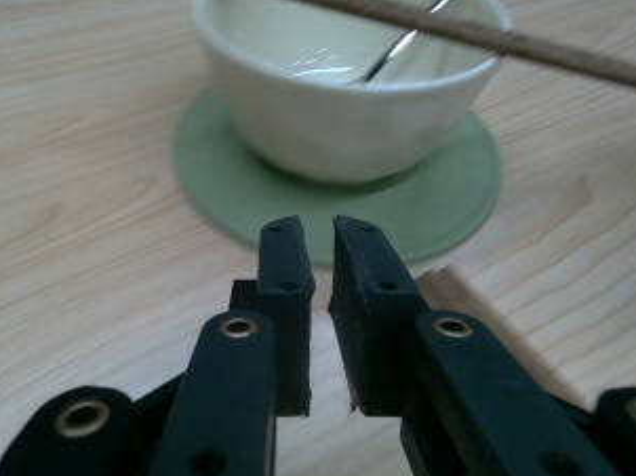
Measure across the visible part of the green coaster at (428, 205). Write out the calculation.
Actual size ≈ 14.9 cm
Opposite edges: (177, 170), (496, 198)
Size in pixels = √((496 − 177)² + (198 − 170)²) = 320 px
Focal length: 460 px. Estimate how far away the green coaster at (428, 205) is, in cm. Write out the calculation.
Depth = focal length × actual size / size in pixels = 460 × 14.9 / 320 = 21.4 cm
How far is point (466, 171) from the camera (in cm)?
22.2
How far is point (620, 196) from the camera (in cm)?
22.3
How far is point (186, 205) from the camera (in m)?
0.203
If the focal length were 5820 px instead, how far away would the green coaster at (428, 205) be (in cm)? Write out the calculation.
Depth = focal length × actual size / size in pixels = 5820 × 14.9 / 320 = 271.0 cm
